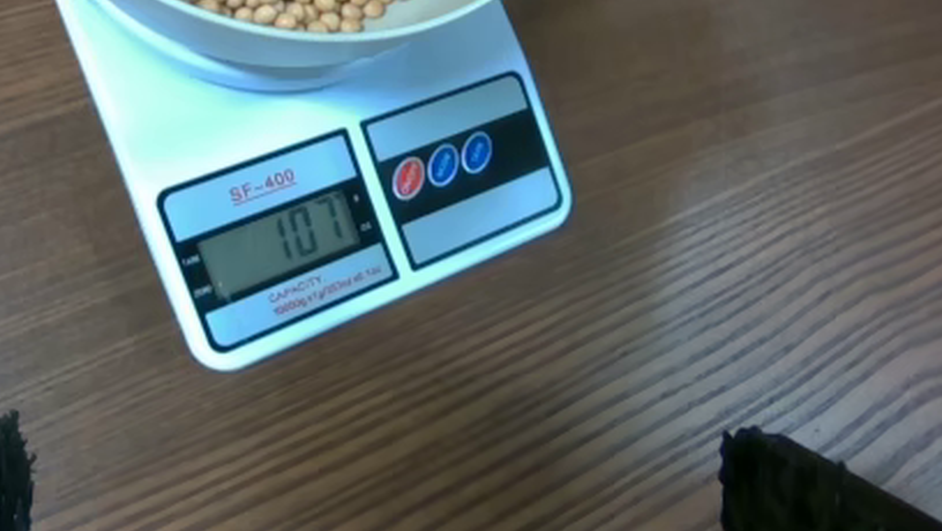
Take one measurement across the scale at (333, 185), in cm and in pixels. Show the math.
Actual span ≈ 15.0 cm
Edge pixels: (117, 157), (503, 10)
Span in the image = sqrt((503 - 117)^2 + (157 - 10)^2) = 413 px
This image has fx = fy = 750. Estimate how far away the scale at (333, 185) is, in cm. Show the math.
Distance from the camera = focal length * actual span / span in the image = 750 * 15.0 / 413 = 27.2 cm
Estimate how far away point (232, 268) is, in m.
0.243
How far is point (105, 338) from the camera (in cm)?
24.4
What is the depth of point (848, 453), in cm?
32.8
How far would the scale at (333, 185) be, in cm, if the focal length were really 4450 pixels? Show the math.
Distance from the camera = focal length * actual span / span in the image = 4450 * 15.0 / 413 = 161.6 cm
